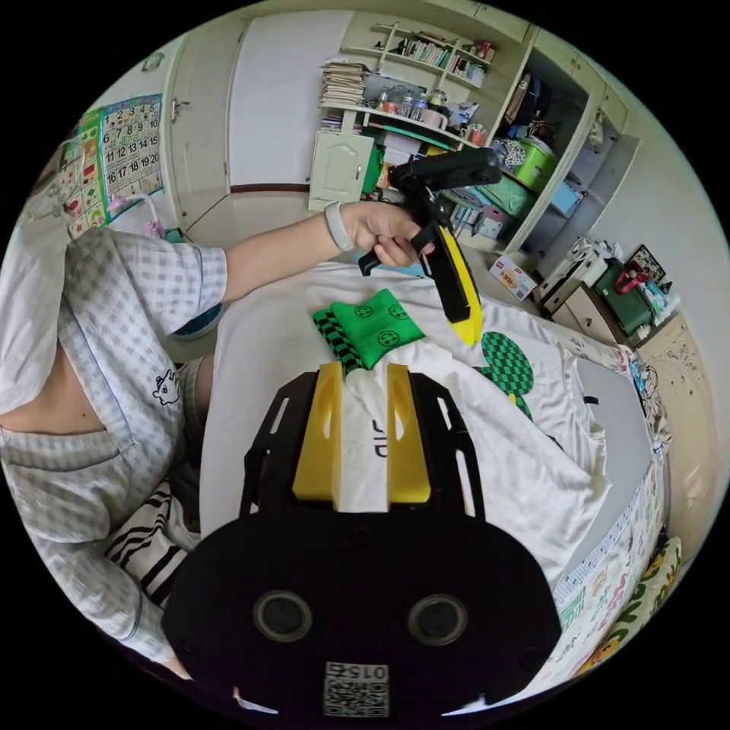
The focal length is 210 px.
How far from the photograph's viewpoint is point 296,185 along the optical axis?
2034mm

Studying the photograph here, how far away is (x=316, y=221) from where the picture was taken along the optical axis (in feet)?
0.909

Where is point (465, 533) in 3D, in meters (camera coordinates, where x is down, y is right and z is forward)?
(0.043, 0.026, 0.043)

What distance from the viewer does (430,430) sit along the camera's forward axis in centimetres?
7.9

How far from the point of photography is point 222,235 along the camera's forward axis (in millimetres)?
1461

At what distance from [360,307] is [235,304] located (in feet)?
0.740

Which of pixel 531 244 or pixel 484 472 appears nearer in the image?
pixel 484 472

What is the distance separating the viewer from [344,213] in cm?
25.2

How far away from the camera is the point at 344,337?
29.1cm

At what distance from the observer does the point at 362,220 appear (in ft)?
0.803

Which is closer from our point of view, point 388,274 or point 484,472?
point 484,472

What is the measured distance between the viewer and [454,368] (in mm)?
330

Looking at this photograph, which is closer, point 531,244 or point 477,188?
point 477,188

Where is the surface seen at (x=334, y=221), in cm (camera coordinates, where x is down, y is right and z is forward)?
(-20.4, -4.1, 25.8)

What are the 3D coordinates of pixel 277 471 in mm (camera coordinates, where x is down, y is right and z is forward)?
(34, -29, 64)

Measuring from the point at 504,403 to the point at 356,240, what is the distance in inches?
13.68

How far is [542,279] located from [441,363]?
2.953 meters

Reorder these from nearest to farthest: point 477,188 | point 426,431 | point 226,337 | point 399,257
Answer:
point 426,431 → point 399,257 → point 226,337 → point 477,188

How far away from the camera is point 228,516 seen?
0.178 metres

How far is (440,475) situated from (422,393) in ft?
0.133

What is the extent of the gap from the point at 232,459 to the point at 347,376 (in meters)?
0.171

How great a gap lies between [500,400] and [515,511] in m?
0.182

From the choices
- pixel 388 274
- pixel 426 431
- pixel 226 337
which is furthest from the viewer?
pixel 388 274
